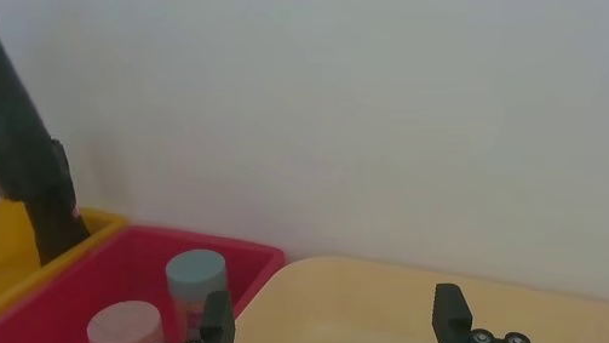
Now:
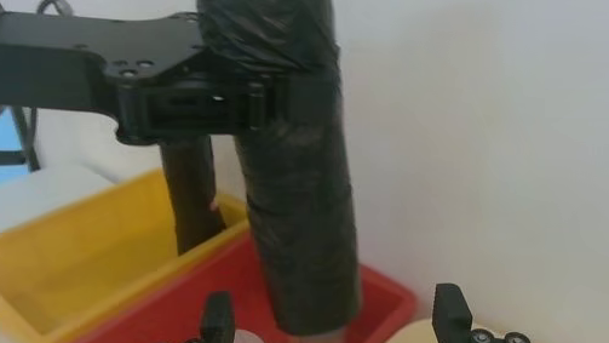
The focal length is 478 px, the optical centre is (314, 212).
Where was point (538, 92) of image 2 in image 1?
[344, 52]
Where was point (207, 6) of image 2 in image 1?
moved
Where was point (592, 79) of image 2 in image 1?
[378, 35]
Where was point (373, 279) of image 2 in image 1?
[243, 246]
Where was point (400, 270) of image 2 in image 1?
[265, 234]
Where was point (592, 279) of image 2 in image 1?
[412, 193]
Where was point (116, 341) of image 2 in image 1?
out of view
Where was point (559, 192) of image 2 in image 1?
[375, 128]
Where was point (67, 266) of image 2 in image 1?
out of view
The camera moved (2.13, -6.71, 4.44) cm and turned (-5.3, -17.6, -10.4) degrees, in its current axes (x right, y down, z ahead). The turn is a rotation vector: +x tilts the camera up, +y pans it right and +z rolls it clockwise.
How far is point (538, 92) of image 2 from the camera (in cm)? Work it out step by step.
Same point in image 1: (344, 52)
Lens distortion: small
Without the rotation = (344, 52) rotated by (5.3, 17.6, 10.4) degrees = (540, 9)
Parallax in y = 9 - 92 = -83 px
Pixels from centre = 9 - 212 = -203 px
Depth = (focal length * move down - pixels from centre * move ahead) / parallax = (478 * (-6.71) - (-203) * 4.44) / (-83) = (-3207.38 - (-901.32)) / (-83) = -2306.06 / (-83) = 27.8 cm
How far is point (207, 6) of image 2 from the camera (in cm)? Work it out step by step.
Same point in image 1: it moved, so can't triangulate
Depth by eye ~ 17.3 cm
